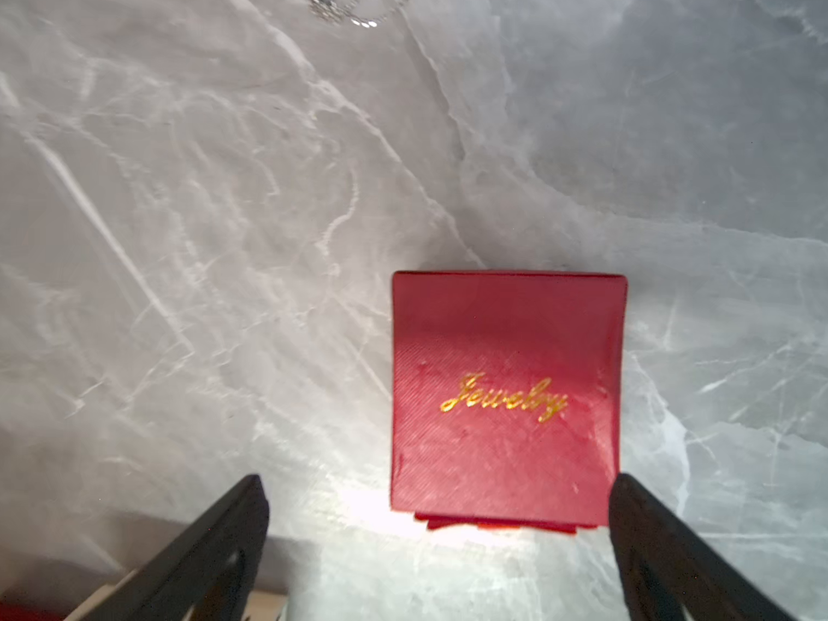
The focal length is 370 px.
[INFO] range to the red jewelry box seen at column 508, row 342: 13 cm
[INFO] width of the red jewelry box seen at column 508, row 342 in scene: 8 cm
